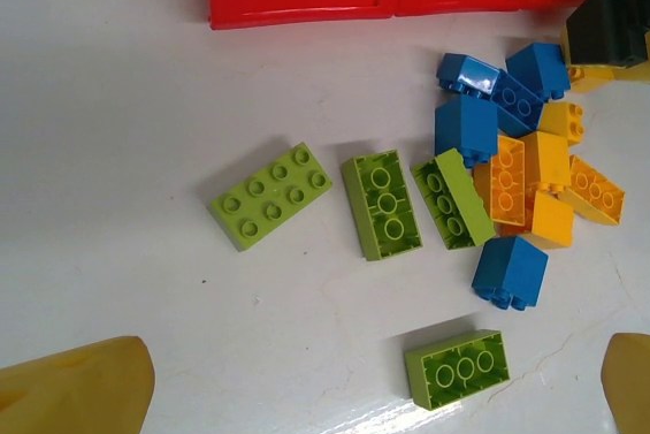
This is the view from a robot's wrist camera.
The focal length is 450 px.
Input: The big blue brick near (x=510, y=272) would vanish from the frame earliest under a pan in which direction, right or left?
Output: Left.
Input: If the image were flipped left-to-right, on which side of the small lime-green studded plastic brick near (x=280, y=190) would the lime green lego near (x=443, y=180) be, left or right?
Output: Left.
Input: If someone crossed the small lime-green studded plastic brick near (x=280, y=190) over to the gripper's opposite side, would it move left or right as seen by the camera?
Output: Right.
Input: If the big blue brick near (x=510, y=272) must end up exactly halfway across the photo, which way does it travel, right or left?
Output: Left.
Input: Reading the camera's view from left to right, is the gripper reached after the lime green lego near (x=443, y=180)?
Output: No.
